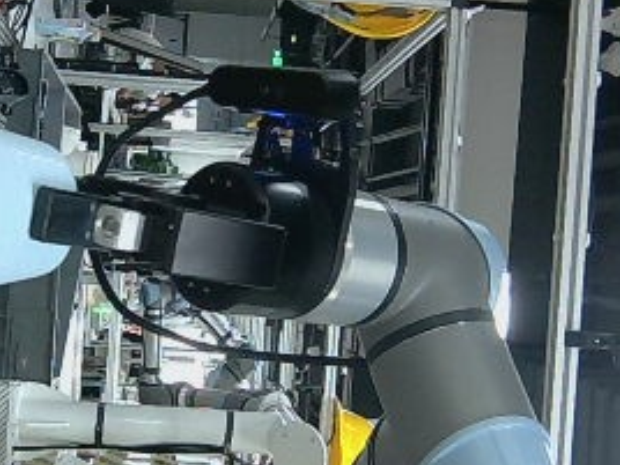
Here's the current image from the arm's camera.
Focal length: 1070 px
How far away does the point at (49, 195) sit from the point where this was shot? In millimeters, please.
I'd estimate 371 millimeters.
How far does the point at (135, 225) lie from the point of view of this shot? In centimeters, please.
39.7 centimeters.
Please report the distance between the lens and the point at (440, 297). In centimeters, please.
Estimated at 57.3 centimeters.
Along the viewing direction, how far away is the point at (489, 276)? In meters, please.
It's 0.596 meters away.
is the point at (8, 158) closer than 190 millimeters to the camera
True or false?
False
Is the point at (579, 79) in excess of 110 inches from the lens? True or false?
False
